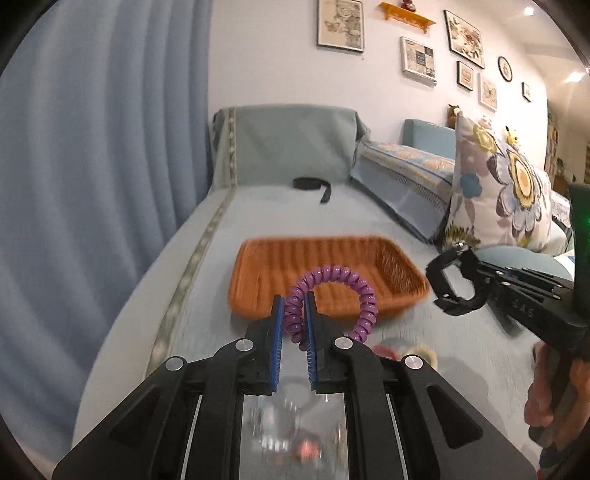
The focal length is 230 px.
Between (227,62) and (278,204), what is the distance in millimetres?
1006

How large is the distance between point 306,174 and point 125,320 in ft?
3.455

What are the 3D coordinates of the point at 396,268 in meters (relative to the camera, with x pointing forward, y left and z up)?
(0.376, -0.183, -0.043)

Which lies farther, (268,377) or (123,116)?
(123,116)

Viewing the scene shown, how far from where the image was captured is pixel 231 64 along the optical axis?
99.7cm

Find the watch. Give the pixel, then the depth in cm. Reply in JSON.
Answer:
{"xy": [457, 279], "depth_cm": 42.4}

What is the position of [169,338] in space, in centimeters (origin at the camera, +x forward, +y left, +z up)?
(28.8, 19.2, -14.5)

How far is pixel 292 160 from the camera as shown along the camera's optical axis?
3.732 ft

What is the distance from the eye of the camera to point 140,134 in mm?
462

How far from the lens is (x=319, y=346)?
7.9 centimetres

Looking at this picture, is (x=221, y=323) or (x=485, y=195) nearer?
(x=221, y=323)

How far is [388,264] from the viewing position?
0.404m

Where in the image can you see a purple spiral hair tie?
[334,283]

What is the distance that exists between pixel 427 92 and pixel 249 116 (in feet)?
4.186

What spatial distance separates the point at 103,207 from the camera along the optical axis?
352mm

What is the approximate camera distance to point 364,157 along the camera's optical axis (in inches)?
42.17

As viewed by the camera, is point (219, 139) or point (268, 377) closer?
point (268, 377)

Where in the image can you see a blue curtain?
(92, 166)

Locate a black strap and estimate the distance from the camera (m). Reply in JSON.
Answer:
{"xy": [313, 185], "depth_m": 1.076}

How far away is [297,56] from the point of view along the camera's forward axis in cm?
101.6

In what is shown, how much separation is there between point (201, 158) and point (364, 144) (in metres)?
0.879

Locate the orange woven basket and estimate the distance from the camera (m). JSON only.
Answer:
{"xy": [398, 270], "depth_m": 0.371}
